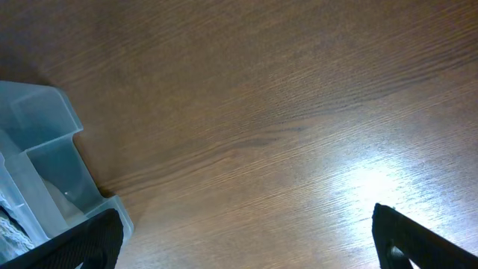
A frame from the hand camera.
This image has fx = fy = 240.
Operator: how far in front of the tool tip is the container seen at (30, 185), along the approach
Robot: It's 11.0 cm.
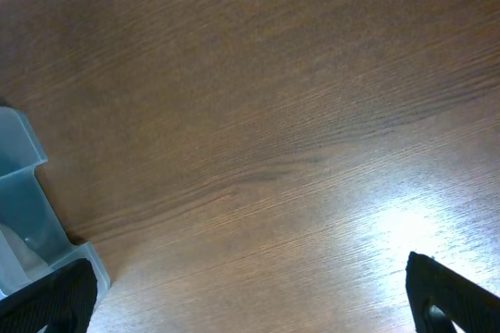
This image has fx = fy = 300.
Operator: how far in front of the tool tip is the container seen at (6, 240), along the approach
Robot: It's 12.1 cm.
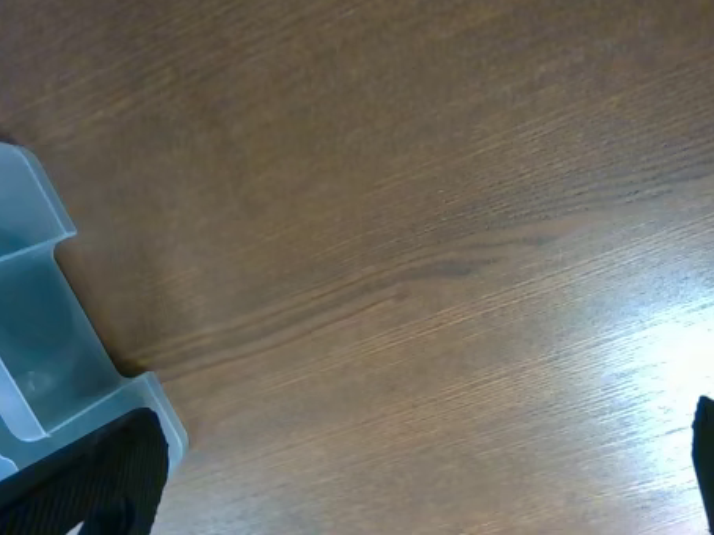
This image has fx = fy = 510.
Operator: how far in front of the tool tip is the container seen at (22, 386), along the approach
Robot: It's 13.9 cm.
